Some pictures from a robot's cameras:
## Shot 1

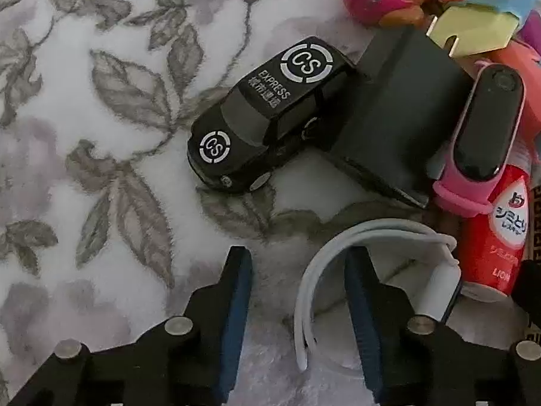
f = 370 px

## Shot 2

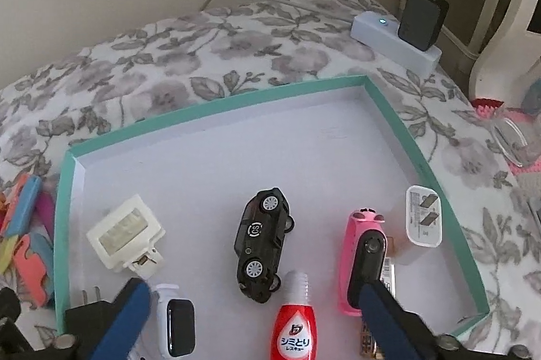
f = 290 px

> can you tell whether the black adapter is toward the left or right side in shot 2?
Left
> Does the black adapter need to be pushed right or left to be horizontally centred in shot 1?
Left
